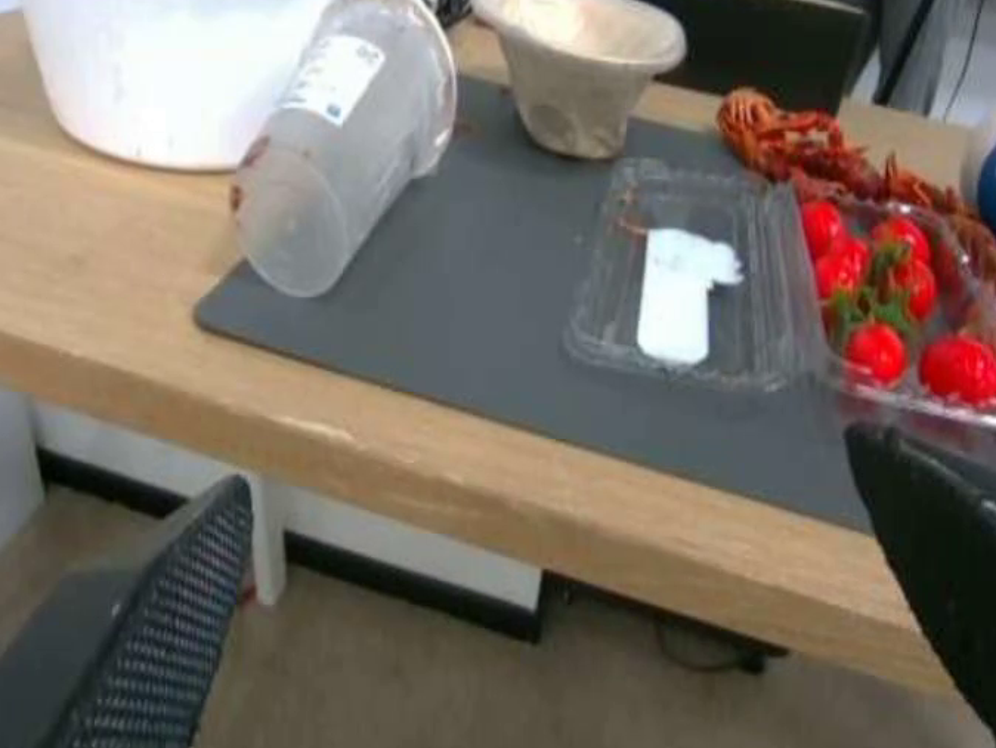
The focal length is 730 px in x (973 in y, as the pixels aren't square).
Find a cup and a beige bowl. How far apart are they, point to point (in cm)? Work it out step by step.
Cup: pixel (364, 120), depth ≈ 34.0 cm
Beige bowl: pixel (566, 83), depth ≈ 46.7 cm
Gap across the image ≈ 12.3 cm
Depth gap = 46.7 - 34.0 = 12.7 cm
Distance = √(gap across the image² + depth gap²) = √(12.3² + 12.7²) = 17.7 cm
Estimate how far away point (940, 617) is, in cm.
9.7
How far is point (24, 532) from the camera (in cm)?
127.3
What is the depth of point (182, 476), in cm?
130.4
